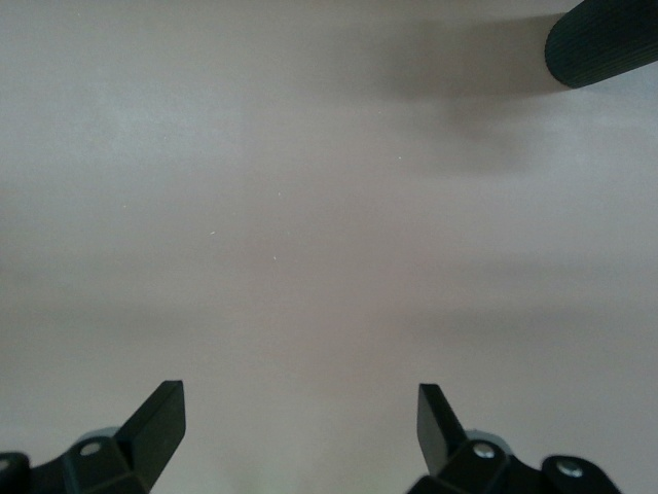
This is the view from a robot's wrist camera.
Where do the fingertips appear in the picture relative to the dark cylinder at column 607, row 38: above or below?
Below.
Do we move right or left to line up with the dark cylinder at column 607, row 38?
Right.
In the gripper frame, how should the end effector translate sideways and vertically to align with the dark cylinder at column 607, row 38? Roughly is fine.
28 cm to the right, 24 cm up.
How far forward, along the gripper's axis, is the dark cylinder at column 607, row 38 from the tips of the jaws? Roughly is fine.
~25 cm.
